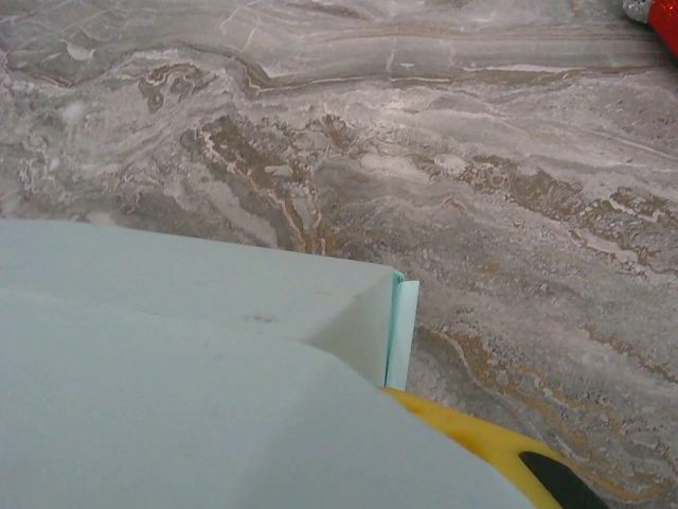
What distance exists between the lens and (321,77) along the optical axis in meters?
0.27

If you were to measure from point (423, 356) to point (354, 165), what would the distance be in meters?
0.11

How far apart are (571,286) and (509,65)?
0.508ft

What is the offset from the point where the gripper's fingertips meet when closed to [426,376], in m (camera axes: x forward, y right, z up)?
(0.074, 0.034, -0.014)

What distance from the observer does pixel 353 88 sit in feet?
0.85

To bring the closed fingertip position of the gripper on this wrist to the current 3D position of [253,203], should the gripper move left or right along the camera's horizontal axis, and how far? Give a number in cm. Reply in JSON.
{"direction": "left", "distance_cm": 4.7}

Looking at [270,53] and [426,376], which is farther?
[270,53]

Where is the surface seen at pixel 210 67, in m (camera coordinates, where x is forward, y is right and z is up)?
(0.286, -0.091, 0.131)

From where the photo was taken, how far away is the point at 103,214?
0.743 feet

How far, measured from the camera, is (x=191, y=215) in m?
0.22

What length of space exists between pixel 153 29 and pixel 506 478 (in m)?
0.37

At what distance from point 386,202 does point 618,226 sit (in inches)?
4.35

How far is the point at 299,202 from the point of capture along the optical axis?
219 millimetres

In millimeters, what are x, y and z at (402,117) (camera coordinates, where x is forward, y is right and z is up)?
(244, 36, 81)

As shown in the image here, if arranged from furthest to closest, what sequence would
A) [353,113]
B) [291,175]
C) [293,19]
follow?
[293,19] > [353,113] > [291,175]

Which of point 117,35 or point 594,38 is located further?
point 117,35

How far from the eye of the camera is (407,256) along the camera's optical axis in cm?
19.6

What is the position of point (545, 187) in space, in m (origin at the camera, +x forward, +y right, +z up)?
(0.209, 0.104, 0.034)

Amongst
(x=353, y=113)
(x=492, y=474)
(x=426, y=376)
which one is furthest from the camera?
(x=353, y=113)

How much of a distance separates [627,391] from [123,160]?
279mm

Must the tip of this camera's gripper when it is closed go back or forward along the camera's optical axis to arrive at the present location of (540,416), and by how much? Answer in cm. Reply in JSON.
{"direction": "forward", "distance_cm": 6.2}

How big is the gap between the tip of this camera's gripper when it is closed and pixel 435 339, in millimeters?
90

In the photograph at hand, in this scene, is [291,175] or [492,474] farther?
[291,175]

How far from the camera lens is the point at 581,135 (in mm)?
224

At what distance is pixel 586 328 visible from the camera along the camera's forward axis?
0.17m

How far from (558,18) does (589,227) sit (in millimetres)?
172

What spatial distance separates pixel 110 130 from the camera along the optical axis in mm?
262
